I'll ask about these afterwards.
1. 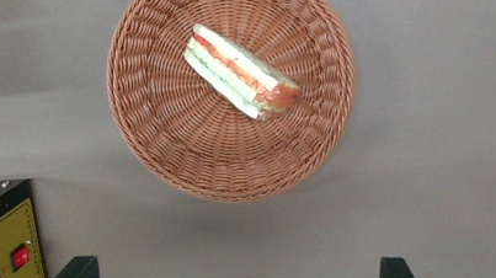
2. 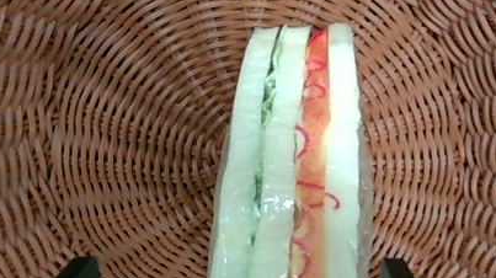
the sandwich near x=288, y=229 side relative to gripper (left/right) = right
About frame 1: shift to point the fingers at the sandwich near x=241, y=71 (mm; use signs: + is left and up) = [25, 37]
